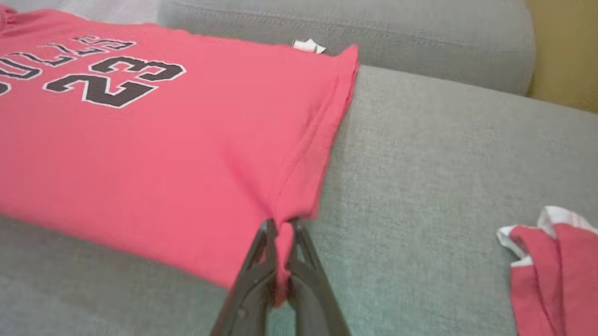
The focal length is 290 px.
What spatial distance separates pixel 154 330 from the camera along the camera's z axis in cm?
12.9

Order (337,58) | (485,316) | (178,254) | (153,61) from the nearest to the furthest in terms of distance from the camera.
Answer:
(178,254) → (485,316) → (153,61) → (337,58)

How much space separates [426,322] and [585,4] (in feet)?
1.527

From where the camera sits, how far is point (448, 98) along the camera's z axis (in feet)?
0.878

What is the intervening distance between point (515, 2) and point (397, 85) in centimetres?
30.8

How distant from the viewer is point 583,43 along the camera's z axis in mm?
373

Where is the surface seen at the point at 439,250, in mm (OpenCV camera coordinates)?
(82, 48, 167)

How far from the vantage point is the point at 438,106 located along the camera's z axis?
0.257m

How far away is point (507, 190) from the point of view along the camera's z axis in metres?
0.200

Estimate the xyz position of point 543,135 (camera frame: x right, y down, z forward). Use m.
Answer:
(0.201, -0.026, 0.249)

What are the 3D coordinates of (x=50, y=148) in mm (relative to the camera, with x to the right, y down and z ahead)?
(-153, -13, 166)

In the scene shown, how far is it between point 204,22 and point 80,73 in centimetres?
22.4

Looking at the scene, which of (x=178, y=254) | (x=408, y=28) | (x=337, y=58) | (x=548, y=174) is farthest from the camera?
(x=408, y=28)

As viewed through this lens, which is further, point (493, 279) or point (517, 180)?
point (517, 180)

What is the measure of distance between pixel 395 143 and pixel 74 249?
0.220m

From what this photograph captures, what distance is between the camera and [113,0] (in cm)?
103.6

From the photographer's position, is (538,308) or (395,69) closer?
(538,308)

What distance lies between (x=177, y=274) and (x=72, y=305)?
2.22 inches

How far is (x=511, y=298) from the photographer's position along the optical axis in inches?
6.06

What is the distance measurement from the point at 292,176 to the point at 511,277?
133mm

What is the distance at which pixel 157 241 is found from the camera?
0.130 m

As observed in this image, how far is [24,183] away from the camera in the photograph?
0.482 feet
